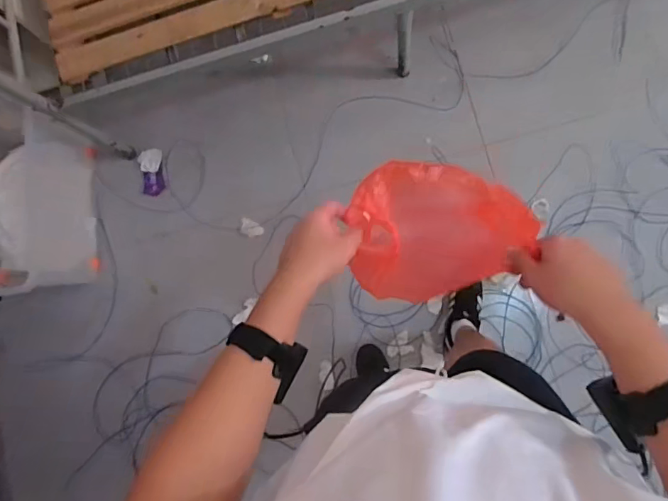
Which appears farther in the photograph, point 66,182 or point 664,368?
point 66,182

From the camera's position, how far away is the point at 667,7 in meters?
1.704

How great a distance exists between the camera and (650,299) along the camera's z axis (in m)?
1.498

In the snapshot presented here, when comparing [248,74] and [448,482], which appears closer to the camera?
[448,482]

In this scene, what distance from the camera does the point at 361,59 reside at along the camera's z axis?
1672 mm

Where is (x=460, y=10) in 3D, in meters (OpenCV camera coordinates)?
(0.426, -0.808, 1.594)

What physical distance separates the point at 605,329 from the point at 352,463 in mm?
256

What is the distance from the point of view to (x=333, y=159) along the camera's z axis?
1652 millimetres

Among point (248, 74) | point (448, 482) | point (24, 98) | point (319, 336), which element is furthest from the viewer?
point (248, 74)

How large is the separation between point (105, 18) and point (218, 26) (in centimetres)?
32.1

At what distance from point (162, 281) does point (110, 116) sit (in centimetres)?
61.8

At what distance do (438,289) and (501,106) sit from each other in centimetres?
122.0

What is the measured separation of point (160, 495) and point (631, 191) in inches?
62.09

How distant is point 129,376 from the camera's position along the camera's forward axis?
1650 millimetres

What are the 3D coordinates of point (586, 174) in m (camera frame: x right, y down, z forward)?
(0.806, -0.241, 1.503)

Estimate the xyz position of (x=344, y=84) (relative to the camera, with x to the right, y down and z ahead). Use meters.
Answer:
(0.039, -0.580, 1.664)

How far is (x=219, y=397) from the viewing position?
44.5cm

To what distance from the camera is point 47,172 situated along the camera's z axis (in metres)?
1.714

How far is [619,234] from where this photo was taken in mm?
1509

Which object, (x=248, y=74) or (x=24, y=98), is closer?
(x=24, y=98)

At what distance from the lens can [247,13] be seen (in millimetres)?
1254

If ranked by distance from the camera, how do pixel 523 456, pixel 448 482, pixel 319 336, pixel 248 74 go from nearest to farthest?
1. pixel 448 482
2. pixel 523 456
3. pixel 319 336
4. pixel 248 74

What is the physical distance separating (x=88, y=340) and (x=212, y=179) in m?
0.677
